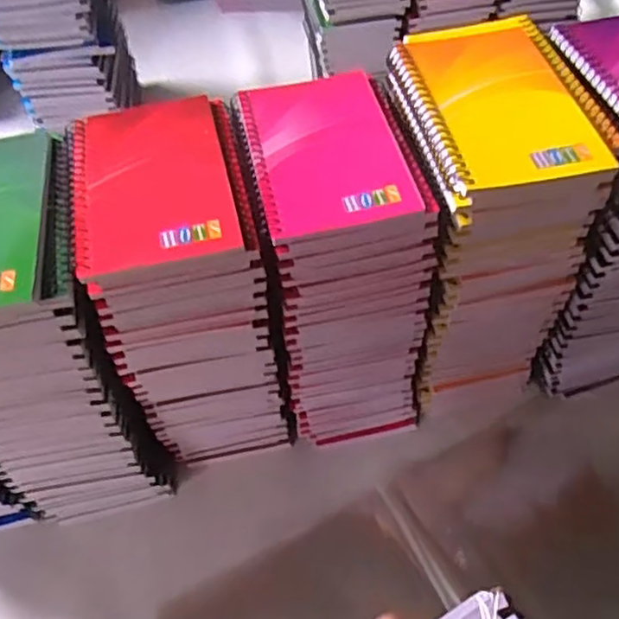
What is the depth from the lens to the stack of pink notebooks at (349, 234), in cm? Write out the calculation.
Edges: (320, 78), (389, 430)
Actual size across the line of sight ≈ 25.1 cm
Apparent size = √((389 - 320)² + (430 - 78)²) = 359 px
Focal length ≈ 660 px
Distance = focal length · actual size / apparent size = 660 · 25.1 / 359 = 46.1 cm
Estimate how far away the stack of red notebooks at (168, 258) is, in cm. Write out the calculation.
Edges: (134, 106), (212, 458)
Actual size across the line of sight ≈ 24.8 cm
Apparent size = √((212 - 134)² + (458 - 106)²) = 361 px
Distance = focal length · actual size / apparent size = 660 · 24.8 / 361 = 45.3 cm
